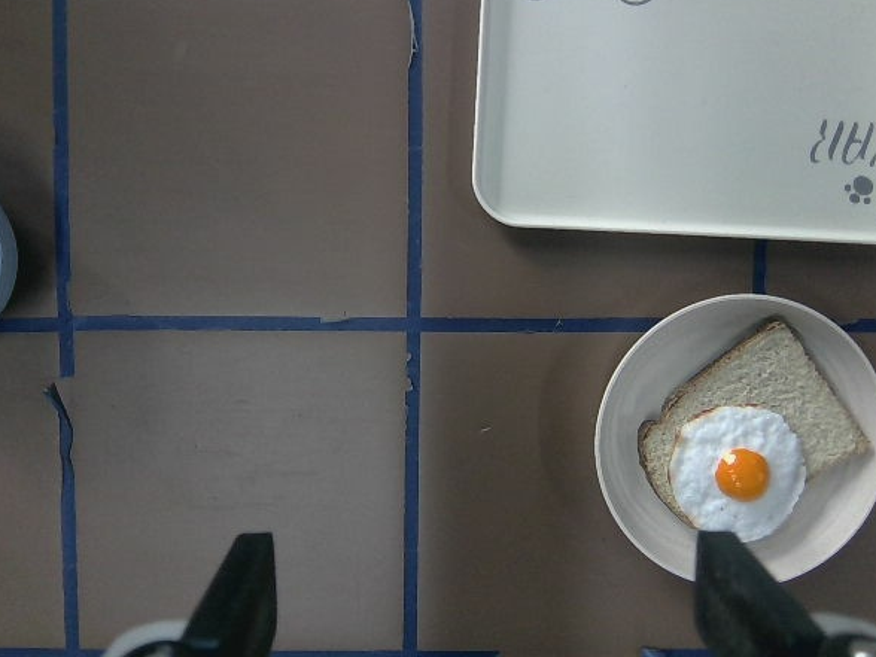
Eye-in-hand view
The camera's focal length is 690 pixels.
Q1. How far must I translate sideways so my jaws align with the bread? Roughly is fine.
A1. 216 mm right.

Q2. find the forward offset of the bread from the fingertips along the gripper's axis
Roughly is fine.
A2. 302 mm.

